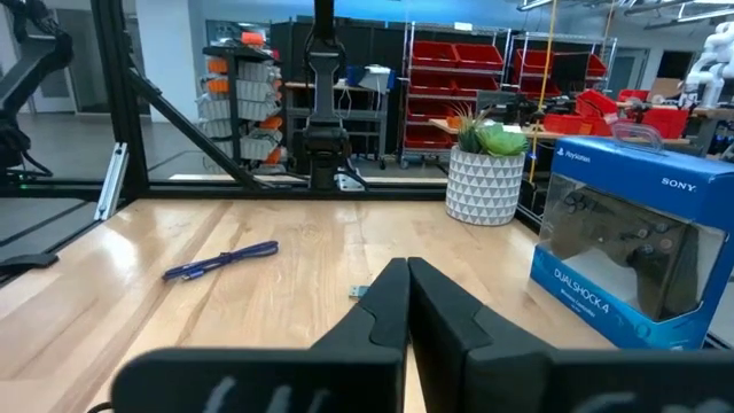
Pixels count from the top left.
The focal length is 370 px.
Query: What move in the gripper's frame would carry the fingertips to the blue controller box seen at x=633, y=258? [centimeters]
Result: 24.2cm to the right, then 11.1cm down, then 21.5cm forward
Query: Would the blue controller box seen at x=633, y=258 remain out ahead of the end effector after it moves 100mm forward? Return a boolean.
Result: true
